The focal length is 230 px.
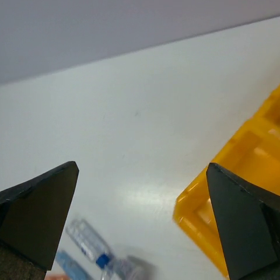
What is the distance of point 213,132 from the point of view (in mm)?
375

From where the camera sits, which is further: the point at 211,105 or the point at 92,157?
the point at 92,157

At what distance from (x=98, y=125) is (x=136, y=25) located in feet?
0.705

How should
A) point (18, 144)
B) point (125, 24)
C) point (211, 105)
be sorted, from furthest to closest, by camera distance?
point (18, 144), point (125, 24), point (211, 105)

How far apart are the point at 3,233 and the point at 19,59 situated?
61.5 cm

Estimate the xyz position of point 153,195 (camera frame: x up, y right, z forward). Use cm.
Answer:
(-9.7, 2.4, 40.1)

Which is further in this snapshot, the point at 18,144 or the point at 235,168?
the point at 18,144

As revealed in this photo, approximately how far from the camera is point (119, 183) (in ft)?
1.448

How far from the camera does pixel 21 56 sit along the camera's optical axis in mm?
569

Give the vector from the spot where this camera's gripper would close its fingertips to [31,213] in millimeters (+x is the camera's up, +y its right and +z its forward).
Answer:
(-13, -46, -52)

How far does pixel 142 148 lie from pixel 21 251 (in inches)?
13.75

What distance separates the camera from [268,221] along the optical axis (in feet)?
0.232

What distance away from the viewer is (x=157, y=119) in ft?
1.423

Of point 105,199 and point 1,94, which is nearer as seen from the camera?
point 105,199

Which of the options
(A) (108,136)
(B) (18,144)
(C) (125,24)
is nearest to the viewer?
(C) (125,24)

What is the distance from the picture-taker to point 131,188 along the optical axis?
42.7 centimetres

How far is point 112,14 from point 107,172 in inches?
11.55

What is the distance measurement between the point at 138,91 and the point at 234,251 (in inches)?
15.86

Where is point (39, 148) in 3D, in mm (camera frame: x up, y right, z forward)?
(-21, -249, 579)

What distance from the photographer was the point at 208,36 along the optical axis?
16.66 inches

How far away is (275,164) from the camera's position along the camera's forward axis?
31.7 cm

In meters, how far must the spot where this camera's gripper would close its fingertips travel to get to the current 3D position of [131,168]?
0.290

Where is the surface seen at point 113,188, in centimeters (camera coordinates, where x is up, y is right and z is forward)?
(-9.3, -5.1, 44.5)

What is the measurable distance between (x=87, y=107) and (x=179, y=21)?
10.53 inches

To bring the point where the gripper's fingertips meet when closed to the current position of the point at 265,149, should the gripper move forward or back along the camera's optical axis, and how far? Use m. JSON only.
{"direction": "forward", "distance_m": 0.175}

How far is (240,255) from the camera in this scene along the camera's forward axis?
0.093 m

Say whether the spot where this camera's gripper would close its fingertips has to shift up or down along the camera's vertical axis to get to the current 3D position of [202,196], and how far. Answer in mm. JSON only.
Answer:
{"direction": "down", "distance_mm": 65}
